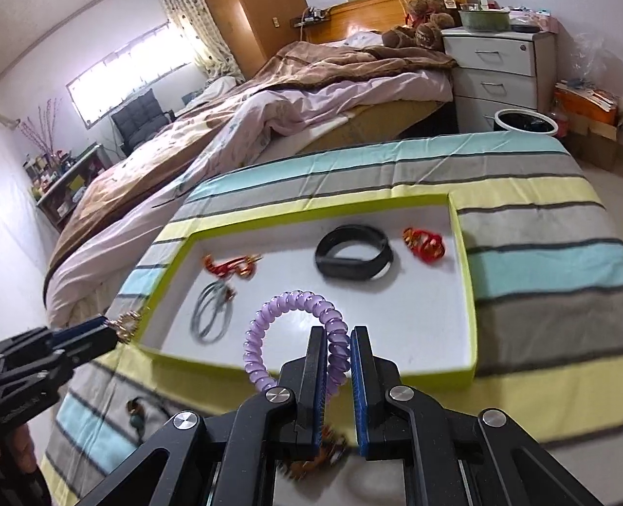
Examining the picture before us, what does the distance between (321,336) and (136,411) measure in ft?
0.70

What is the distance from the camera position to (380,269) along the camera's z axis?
22.5cm

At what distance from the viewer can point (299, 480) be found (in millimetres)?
141

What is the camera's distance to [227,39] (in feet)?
7.23

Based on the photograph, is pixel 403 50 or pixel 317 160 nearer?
pixel 317 160

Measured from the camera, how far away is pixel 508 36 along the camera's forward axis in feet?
2.21

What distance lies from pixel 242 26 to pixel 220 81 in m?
0.60

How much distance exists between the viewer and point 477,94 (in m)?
0.97

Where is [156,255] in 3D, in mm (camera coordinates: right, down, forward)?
(-225, 2, 394)

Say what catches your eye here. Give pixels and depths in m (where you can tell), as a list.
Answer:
- black band [355, 259]
- striped cloth [557, 246]: 0.181 m
- purple spiral hair tie [284, 329]
- grey ring [211, 312]

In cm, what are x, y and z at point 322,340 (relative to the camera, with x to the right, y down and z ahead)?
(0.4, 3.3, 10.9)

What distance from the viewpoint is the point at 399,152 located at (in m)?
0.36

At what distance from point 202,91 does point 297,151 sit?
2.28m

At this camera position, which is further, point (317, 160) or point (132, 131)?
point (132, 131)

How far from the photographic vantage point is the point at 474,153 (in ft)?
0.99

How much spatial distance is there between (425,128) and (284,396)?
1381mm

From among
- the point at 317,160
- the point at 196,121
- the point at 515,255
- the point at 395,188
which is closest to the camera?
the point at 515,255

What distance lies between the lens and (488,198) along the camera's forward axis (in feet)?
0.81
